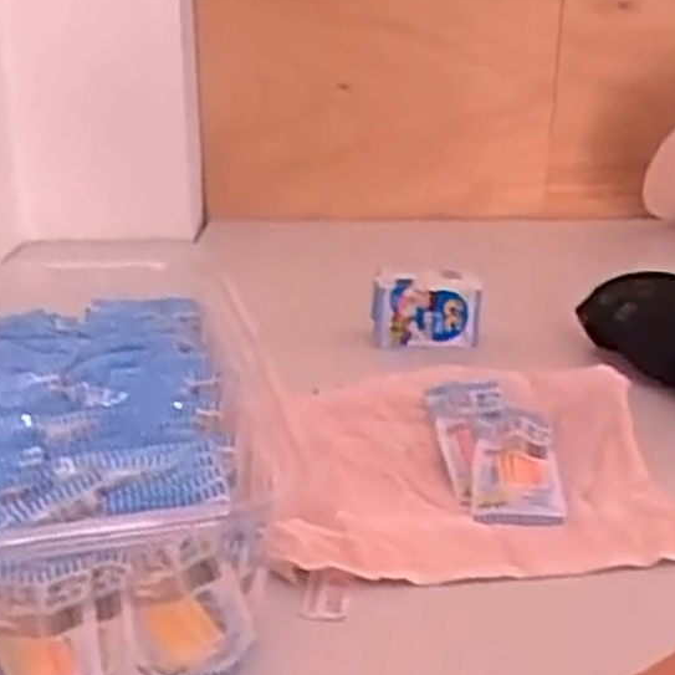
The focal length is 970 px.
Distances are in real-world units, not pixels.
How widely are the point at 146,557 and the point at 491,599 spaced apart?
0.243 metres

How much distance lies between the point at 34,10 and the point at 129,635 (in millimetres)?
1240

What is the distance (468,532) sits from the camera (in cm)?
67.2

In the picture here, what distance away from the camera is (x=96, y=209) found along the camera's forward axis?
1688 mm

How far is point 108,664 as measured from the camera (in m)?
0.504

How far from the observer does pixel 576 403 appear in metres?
0.790

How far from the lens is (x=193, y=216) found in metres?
1.630

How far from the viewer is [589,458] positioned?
2.479ft

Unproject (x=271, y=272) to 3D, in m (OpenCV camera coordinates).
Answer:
(-0.101, -0.098, 1.489)

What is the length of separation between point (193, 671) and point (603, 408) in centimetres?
42.2

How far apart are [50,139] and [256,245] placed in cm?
42.1

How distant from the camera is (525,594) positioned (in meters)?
0.616

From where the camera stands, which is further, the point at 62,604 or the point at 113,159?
the point at 113,159

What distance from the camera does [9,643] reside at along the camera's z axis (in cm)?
47.4

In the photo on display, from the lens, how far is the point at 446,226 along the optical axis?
1676mm

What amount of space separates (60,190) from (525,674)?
135.6cm

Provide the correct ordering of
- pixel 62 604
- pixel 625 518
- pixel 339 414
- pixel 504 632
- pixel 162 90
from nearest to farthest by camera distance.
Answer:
pixel 62 604
pixel 504 632
pixel 625 518
pixel 339 414
pixel 162 90

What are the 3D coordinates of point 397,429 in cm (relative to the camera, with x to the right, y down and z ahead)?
(4.6, 7.1, 75.4)

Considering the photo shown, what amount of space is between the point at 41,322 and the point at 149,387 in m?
0.177

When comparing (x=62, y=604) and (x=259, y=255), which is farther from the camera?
(x=259, y=255)

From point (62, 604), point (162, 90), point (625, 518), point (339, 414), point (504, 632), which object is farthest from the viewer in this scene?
point (162, 90)

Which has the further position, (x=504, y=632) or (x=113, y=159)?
(x=113, y=159)

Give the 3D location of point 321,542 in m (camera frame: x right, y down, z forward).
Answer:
(-0.011, 0.142, 0.666)
